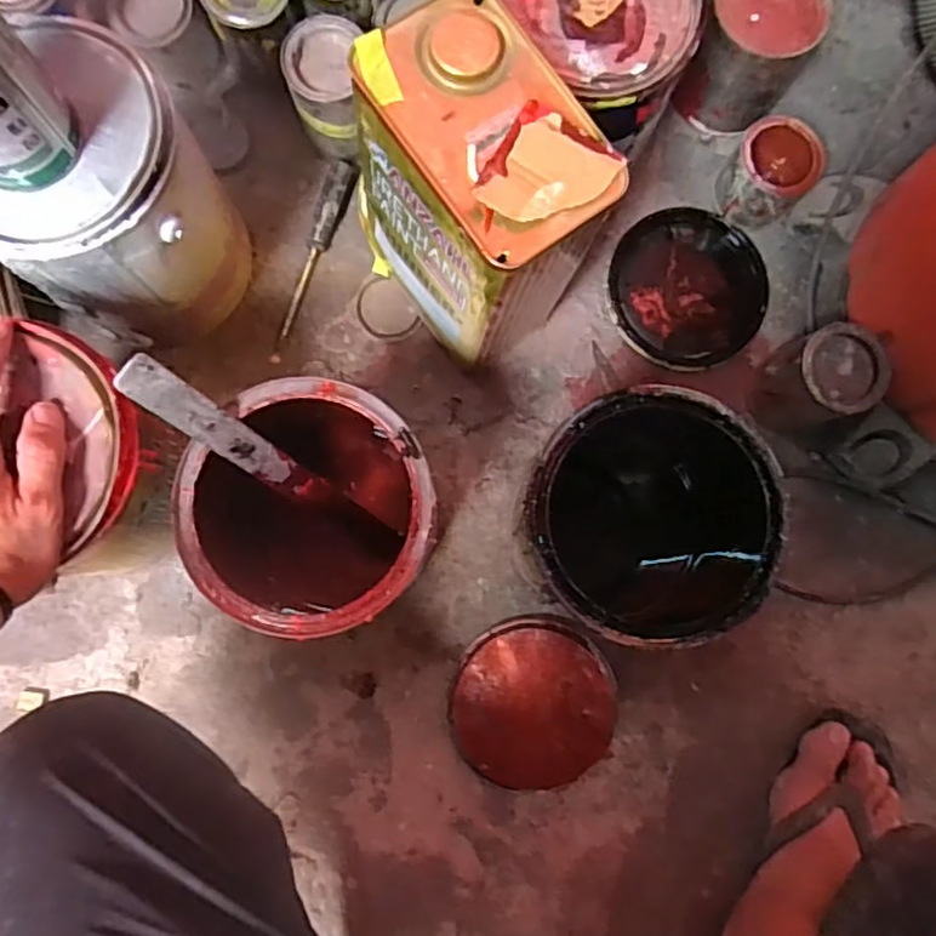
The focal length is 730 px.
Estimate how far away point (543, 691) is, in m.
0.628
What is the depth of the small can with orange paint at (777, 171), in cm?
67.5
